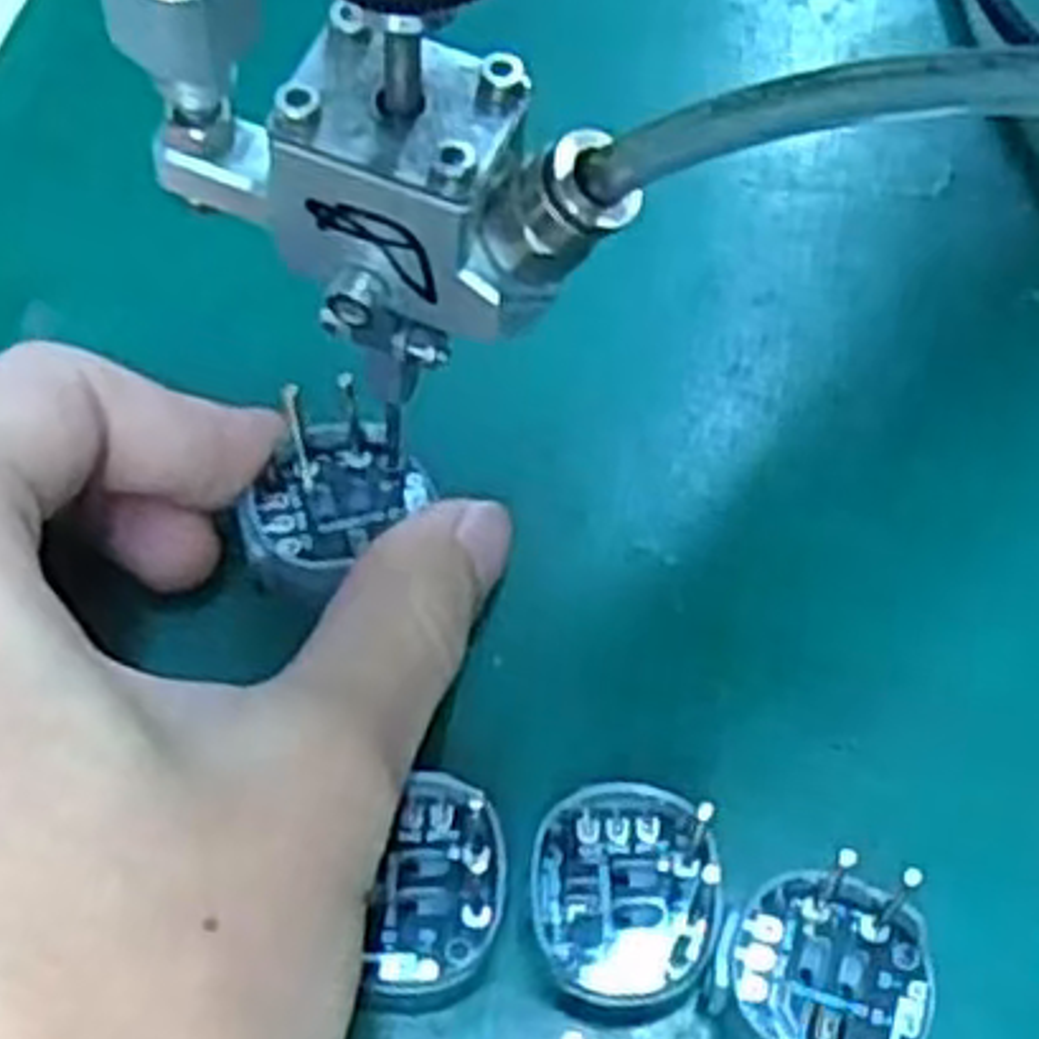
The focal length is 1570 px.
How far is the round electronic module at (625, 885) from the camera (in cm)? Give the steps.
Edge pixels: (625, 782), (625, 1015)
Physical size ≈ 3.1 cm
Size in the image = 1015 − 782 = 233 px
Depth = focal length × physical size / size in the image = 1570 × 3.1 / 233 = 20.9 cm
